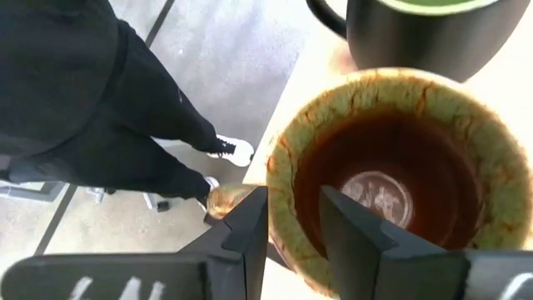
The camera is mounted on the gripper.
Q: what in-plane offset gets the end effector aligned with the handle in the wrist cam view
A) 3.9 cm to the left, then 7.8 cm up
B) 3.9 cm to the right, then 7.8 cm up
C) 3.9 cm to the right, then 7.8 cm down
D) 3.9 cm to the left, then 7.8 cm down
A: B
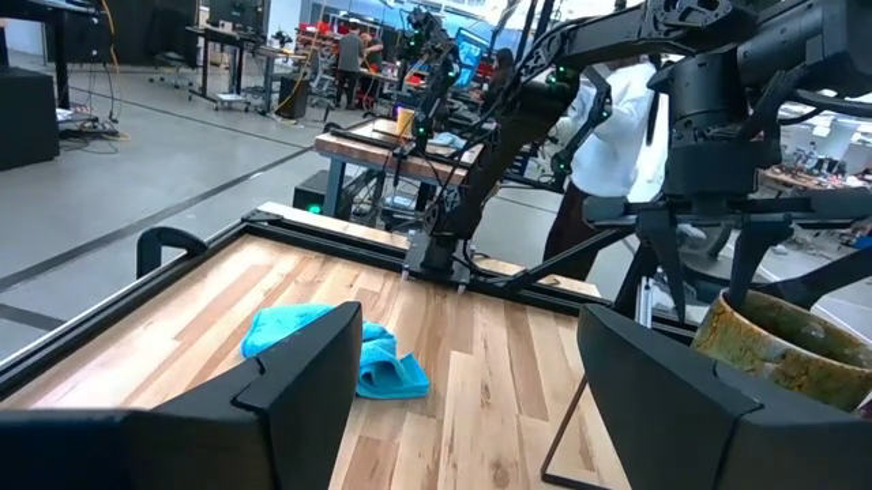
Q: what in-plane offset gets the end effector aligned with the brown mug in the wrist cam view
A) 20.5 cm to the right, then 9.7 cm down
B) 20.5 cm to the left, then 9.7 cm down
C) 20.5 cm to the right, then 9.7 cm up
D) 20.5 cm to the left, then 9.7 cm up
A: A
